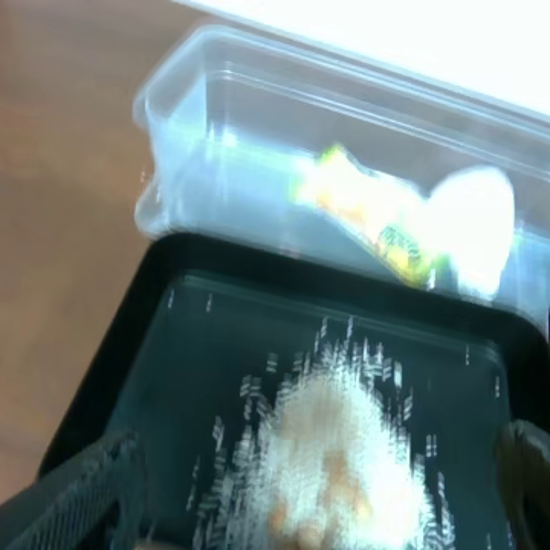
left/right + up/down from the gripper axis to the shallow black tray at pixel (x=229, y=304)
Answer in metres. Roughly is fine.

Move 0.06 m to the left and 0.10 m down.

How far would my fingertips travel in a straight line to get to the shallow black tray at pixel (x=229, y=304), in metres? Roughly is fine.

Looks like 0.25 m.

